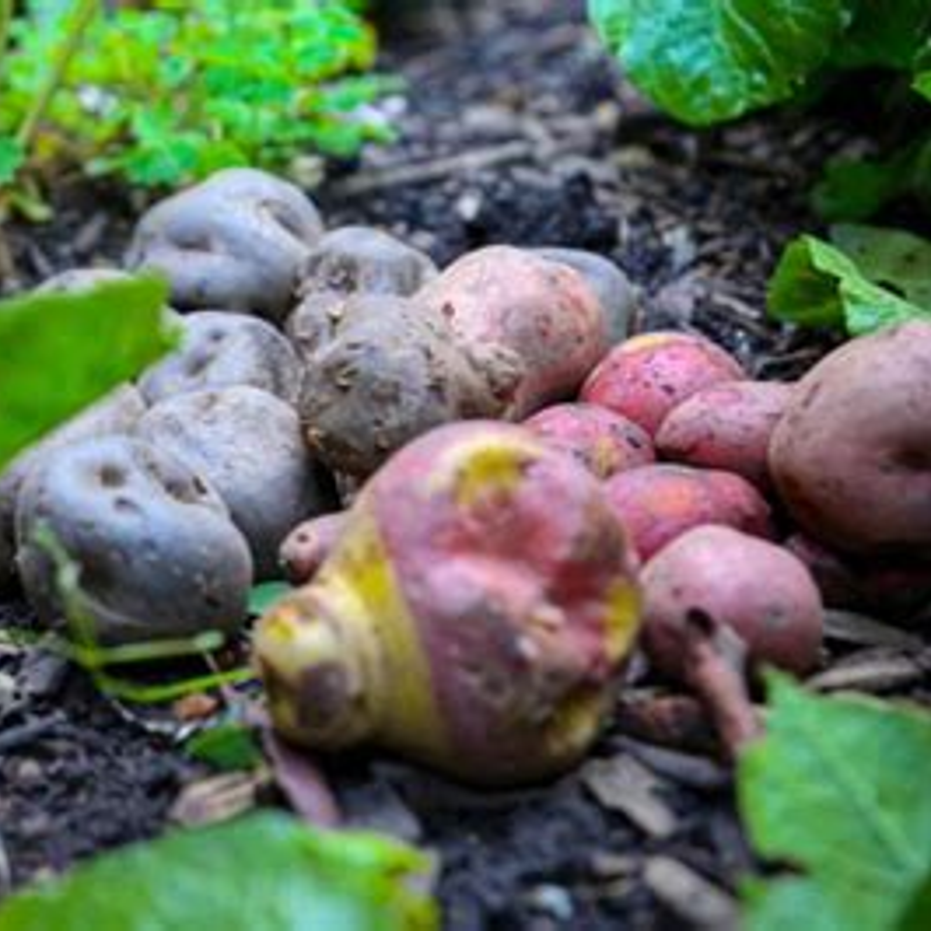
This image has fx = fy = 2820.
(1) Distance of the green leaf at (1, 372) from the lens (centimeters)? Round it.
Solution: It's about 57 centimeters away.
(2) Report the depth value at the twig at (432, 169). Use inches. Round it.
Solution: Roughly 39 inches from the viewpoint.
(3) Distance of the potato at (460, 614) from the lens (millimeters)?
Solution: Estimated at 561 millimeters.
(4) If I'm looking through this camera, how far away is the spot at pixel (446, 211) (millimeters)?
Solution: I'd say 940 millimeters.
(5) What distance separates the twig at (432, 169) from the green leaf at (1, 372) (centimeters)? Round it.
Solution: It comes to 44 centimeters.
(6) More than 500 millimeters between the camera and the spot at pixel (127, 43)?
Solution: yes
